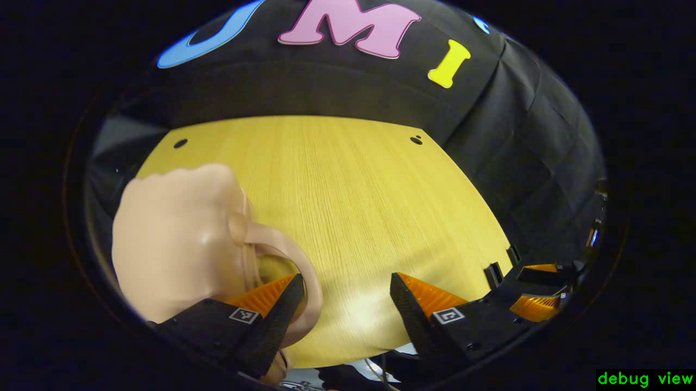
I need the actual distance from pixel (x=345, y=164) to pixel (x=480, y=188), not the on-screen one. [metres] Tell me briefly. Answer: About 0.789 m apart.
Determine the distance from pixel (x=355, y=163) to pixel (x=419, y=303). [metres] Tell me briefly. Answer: Just about 0.417 m.
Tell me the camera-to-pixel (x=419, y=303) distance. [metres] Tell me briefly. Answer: The depth is 0.089 m.
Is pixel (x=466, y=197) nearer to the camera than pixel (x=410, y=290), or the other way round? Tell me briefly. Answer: Pretty sure it's pixel (x=410, y=290).
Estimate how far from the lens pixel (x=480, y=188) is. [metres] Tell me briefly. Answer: About 0.768 m.
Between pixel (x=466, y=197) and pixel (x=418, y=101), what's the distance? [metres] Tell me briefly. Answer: It's about 0.456 m.
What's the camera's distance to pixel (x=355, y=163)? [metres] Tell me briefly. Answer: 0.461 m, roughly.
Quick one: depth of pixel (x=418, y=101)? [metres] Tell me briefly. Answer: 0.561 m.
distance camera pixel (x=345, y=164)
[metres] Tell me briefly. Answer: 0.448 m or so.
